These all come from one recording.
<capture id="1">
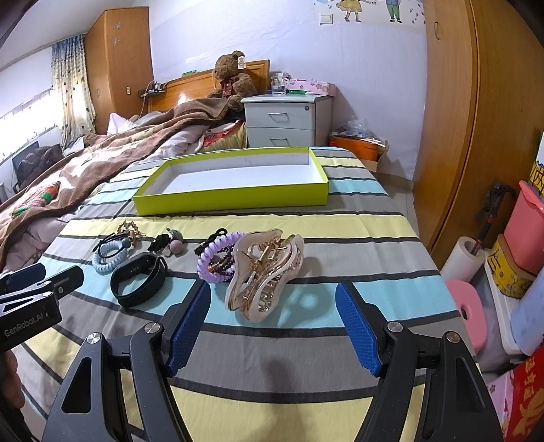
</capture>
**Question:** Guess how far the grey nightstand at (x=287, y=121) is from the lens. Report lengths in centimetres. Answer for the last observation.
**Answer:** Roughly 101.6 centimeters.

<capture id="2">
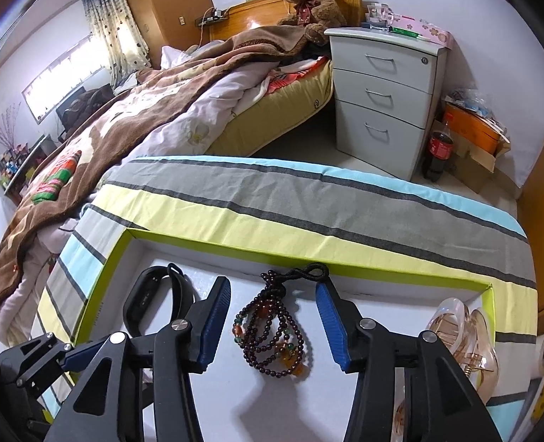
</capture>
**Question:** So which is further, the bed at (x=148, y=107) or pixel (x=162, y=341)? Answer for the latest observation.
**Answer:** The bed at (x=148, y=107).

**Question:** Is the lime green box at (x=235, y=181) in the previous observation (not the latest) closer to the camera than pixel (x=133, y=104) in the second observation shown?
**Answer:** Yes.

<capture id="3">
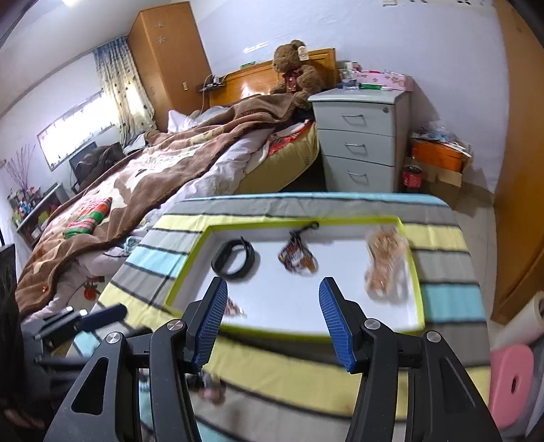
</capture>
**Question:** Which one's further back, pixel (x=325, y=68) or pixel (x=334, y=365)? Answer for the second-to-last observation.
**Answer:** Pixel (x=325, y=68).

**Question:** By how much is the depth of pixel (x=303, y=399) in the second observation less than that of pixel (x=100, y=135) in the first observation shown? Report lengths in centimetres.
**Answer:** 143.7 centimeters.

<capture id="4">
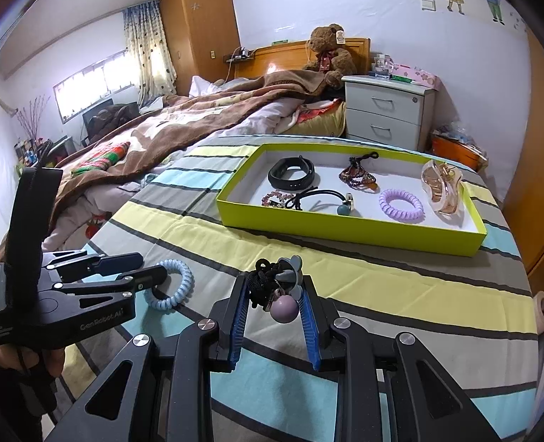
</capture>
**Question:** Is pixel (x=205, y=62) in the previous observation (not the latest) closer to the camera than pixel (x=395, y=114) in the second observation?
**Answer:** No.

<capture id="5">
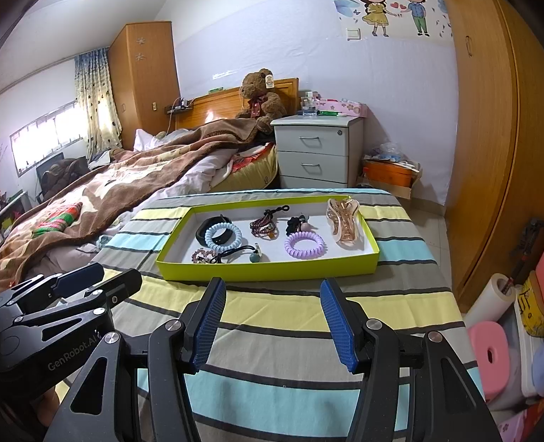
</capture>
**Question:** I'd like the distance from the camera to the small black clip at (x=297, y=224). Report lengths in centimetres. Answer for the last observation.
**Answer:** Roughly 32.2 centimeters.

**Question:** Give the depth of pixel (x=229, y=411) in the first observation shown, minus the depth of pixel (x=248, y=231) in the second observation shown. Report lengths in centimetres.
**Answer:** -7.5 centimeters.

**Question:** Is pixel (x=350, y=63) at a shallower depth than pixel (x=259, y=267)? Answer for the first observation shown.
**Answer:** No.

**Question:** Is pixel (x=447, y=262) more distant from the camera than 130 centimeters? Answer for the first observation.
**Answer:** No.

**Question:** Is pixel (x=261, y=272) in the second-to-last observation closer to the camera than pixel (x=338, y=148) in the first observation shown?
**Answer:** Yes.

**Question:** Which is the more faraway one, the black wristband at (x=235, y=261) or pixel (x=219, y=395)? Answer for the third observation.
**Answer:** The black wristband at (x=235, y=261).

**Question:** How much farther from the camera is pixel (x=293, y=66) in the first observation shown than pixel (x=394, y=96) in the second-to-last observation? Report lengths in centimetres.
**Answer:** 51.4 centimeters.

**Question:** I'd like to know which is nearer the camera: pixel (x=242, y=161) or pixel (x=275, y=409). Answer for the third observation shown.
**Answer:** Pixel (x=275, y=409).

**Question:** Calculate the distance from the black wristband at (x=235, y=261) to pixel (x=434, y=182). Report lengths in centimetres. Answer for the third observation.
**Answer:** Roughly 106.0 centimeters.

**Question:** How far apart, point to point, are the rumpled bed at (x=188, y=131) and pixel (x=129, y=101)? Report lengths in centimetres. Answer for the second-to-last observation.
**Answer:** Roughly 214.0 centimeters.

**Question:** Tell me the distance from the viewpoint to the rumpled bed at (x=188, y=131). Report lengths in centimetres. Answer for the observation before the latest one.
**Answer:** Roughly 70.2 centimeters.

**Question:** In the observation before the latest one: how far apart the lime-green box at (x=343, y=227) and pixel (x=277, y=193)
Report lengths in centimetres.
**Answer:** Roughly 8.8 centimeters.

